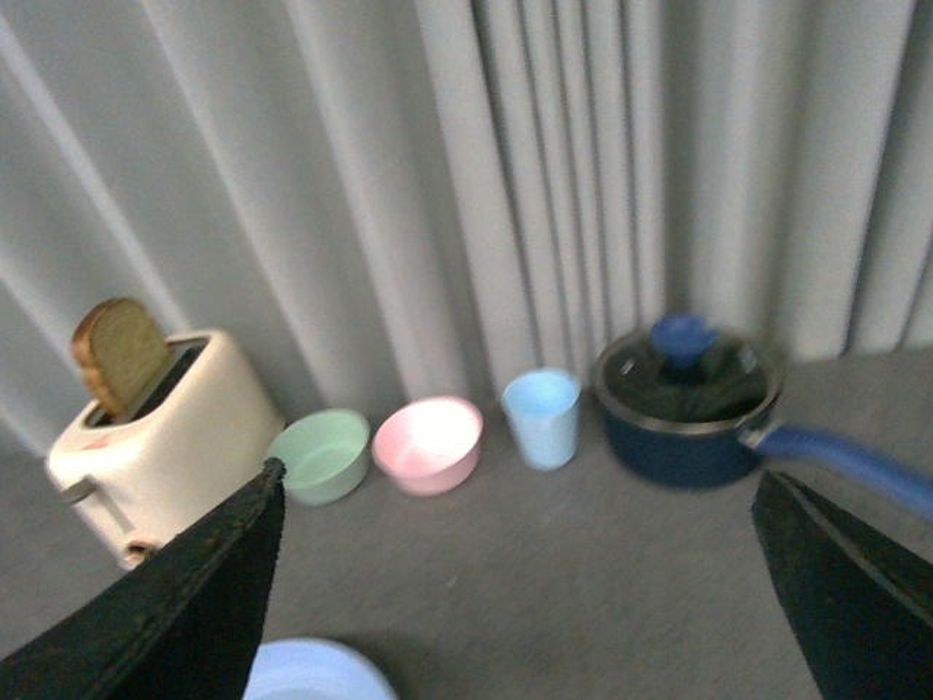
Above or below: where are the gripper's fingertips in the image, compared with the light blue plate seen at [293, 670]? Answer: In the image, the gripper's fingertips are above the light blue plate seen at [293, 670].
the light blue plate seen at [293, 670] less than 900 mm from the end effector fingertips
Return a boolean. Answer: True
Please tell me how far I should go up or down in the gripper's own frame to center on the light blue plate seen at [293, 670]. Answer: Move the gripper 35.8 cm down.
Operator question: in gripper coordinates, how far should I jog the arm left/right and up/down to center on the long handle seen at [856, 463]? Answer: It's 27.8 cm to the right and 21.0 cm down in the gripper's frame.
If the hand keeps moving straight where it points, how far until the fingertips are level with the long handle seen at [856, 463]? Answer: 25.3 cm more.
